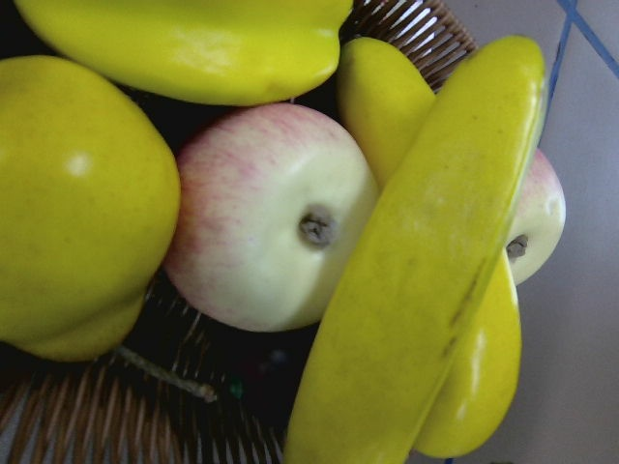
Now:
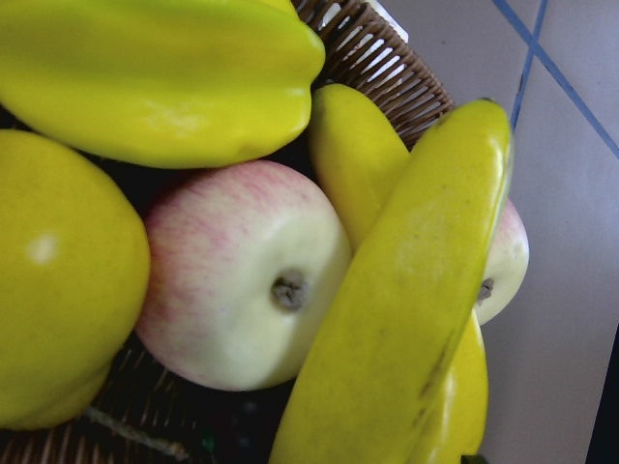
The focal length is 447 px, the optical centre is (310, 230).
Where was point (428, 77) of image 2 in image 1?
[460, 32]
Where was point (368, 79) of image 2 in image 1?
[398, 35]
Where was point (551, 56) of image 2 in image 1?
[590, 25]
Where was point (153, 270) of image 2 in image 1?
[183, 202]
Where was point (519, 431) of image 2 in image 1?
[556, 417]
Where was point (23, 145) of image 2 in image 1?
[59, 67]
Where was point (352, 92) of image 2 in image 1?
[381, 43]
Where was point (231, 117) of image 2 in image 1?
[259, 52]
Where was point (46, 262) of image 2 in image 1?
[81, 169]
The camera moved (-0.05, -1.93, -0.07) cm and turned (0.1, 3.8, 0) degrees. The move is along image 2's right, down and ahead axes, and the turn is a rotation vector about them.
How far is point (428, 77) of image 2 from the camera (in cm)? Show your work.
Match in image 1: (460, 32)
Lens distortion: small
Without the rotation = (460, 32) rotated by (-0.1, -3.8, 0) degrees = (428, 37)
Shift in y = 37 - 77 = -40 px
Pixels from centre = 37 - 230 = -193 px
Depth = (focal length × move down - pixels from centre × move ahead) / shift = (447 × (-1.93) - (-193) × (-0.07)) / (-40) = (-862.71 - 13.51) / (-40) = -876.22 / (-40) = 21.9 cm
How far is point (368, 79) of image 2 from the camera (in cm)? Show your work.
Match in image 1: (398, 35)
Lens distortion: small
Without the rotation = (398, 35) rotated by (-0.1, -3.8, 0) degrees = (368, 38)
Shift in y = 38 - 79 = -41 px
Pixels from centre = 38 - 230 = -192 px
Depth = (focal length × move down - pixels from centre × move ahead) / shift = (447 × (-1.93) - (-192) × (-0.07)) / (-41) = (-862.71 - 13.44) / (-41) = -876.15 / (-41) = 21.4 cm
